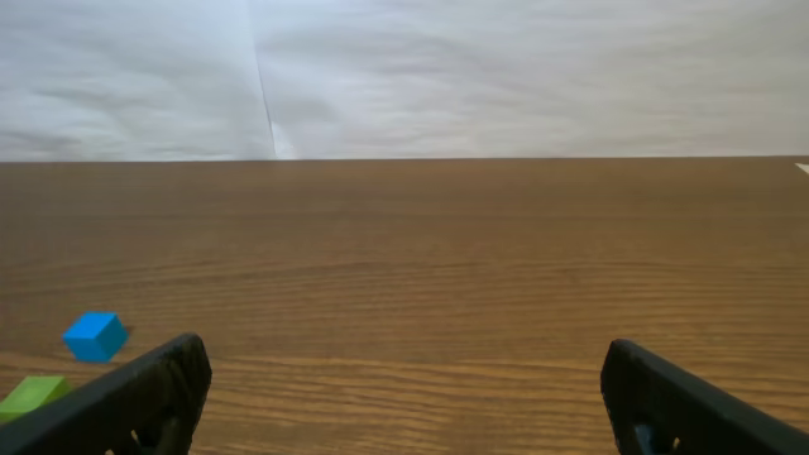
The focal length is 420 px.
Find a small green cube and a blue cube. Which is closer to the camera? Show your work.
Small green cube: pixel (41, 389), depth: about 26.5 cm
Blue cube: pixel (94, 336), depth: about 30.8 cm
Comparison: 26.5 < 30.8
Closer: small green cube
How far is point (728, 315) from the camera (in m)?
0.34
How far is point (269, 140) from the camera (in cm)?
63.5
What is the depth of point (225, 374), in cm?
30.5
